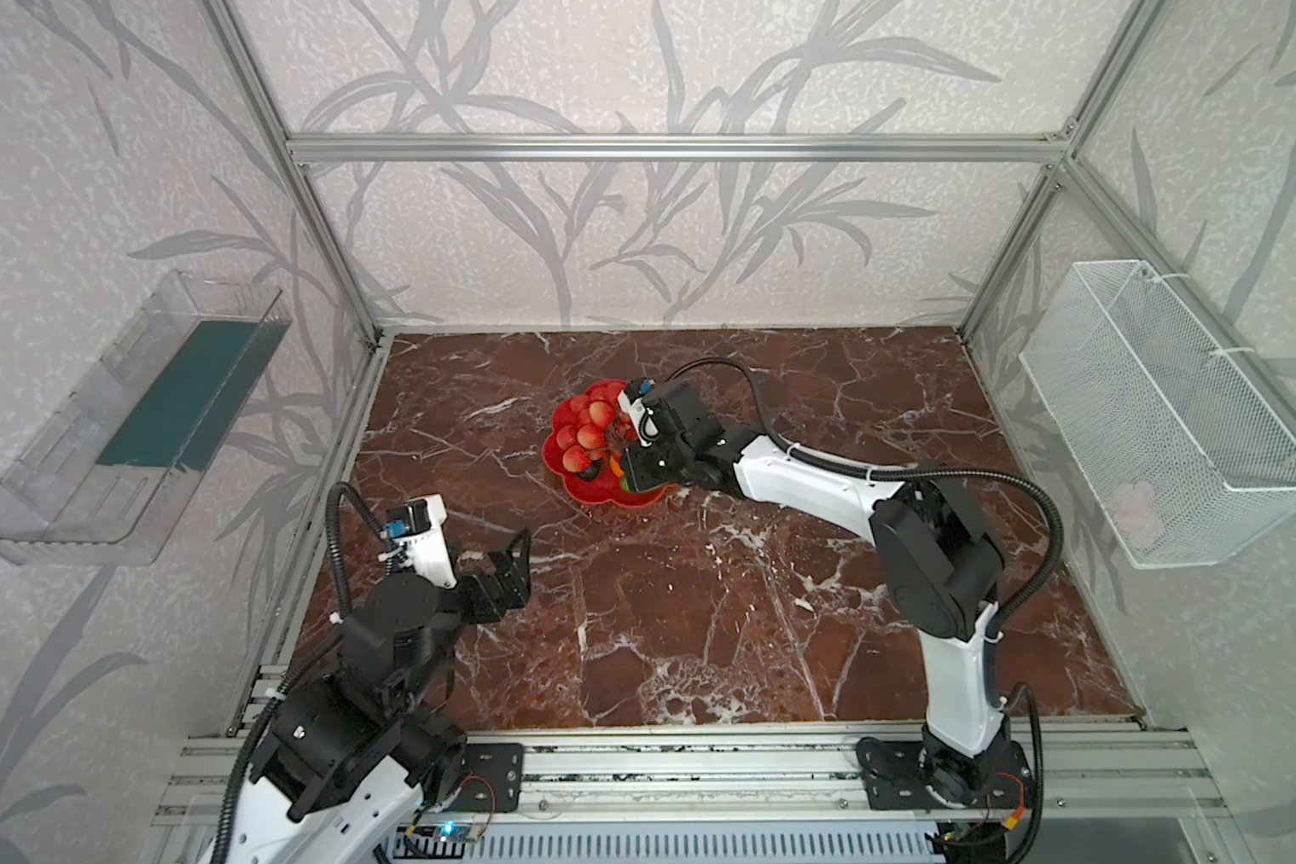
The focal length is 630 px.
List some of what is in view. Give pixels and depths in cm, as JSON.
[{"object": "green circuit board", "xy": [449, 831], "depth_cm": 72.0}, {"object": "white wire mesh basket", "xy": [1153, 450], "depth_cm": 81.3}]
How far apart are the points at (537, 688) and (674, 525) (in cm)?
30.1
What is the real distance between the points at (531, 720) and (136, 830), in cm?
44.8
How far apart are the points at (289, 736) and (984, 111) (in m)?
1.141
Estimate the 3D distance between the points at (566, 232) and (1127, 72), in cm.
85.2
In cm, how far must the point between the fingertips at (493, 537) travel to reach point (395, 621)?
22.4
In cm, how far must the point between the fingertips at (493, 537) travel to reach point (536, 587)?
23.0
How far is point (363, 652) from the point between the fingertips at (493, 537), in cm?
23.2
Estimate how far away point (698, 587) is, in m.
0.913
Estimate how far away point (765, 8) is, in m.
0.837
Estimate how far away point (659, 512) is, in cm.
99.0
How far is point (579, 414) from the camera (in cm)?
97.9
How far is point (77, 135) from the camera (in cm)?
63.2
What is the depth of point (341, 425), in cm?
115.3
